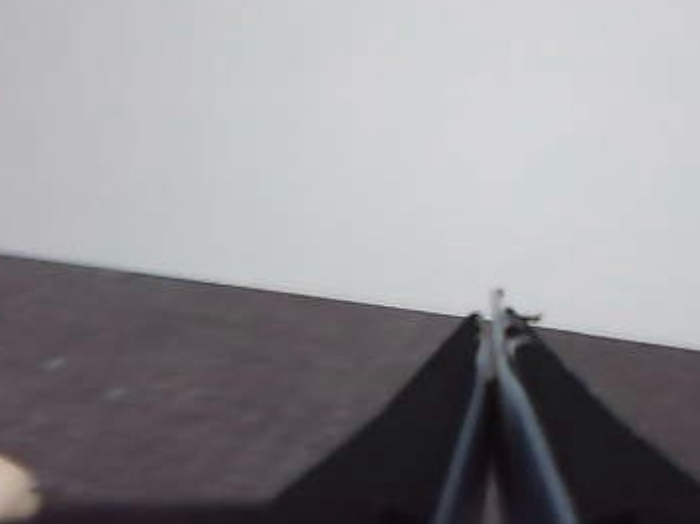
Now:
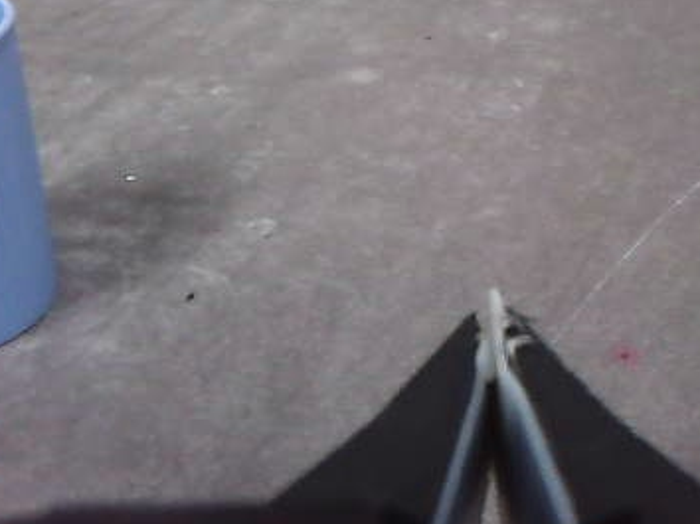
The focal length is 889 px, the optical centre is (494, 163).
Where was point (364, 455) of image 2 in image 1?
on the gripper
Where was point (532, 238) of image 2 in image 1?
out of view
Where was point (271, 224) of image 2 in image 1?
out of view
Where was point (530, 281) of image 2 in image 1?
out of view
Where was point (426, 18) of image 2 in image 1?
hidden
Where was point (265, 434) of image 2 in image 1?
out of view
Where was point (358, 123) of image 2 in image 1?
out of view
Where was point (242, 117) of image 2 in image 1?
out of view
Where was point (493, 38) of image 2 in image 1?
hidden
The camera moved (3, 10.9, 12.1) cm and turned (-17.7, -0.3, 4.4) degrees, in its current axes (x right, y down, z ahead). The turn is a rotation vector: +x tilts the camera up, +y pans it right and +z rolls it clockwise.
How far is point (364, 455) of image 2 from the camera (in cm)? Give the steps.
Match in image 1: it moves with the camera, so can't triangulate
Depth: about 8.8 cm
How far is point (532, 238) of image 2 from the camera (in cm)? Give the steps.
Match in image 1: out of view, so can't triangulate
Depth: about 35.4 cm
